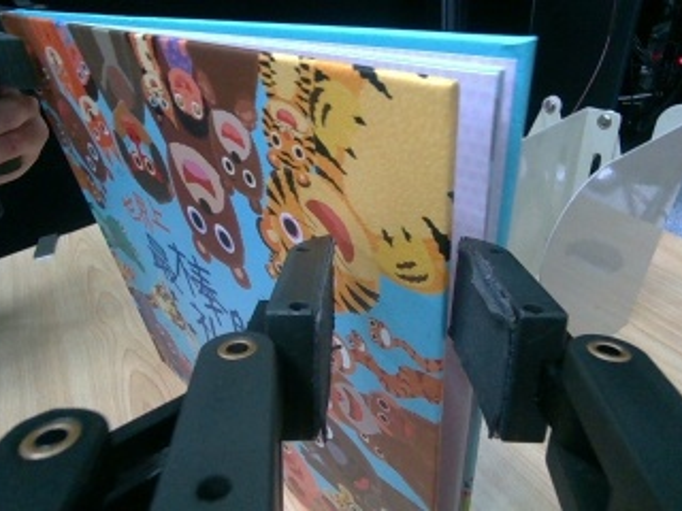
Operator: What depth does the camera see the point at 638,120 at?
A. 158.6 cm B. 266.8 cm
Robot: A
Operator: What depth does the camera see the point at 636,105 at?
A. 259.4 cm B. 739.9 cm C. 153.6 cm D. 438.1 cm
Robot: C
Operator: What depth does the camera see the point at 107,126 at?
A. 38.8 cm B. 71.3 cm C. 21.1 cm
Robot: C
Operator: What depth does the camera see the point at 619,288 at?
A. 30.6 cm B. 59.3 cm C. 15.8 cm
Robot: A
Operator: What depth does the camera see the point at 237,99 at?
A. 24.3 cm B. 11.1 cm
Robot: B
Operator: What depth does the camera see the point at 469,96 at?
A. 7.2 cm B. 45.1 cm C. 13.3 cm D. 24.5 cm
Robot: A
